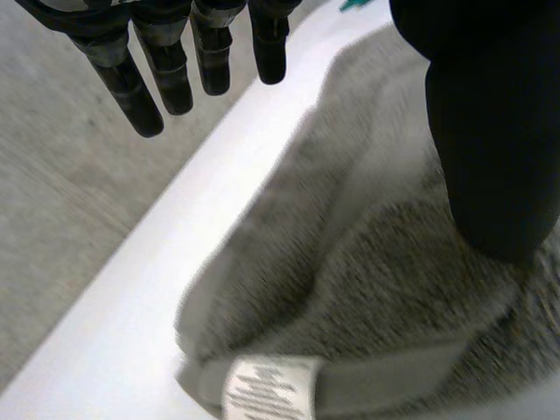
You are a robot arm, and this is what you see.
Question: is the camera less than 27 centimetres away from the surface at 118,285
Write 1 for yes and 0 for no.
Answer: 0

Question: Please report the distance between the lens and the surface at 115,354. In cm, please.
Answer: roughly 29.6 centimetres

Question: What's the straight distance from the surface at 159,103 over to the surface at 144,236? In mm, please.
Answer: roughly 247 millimetres

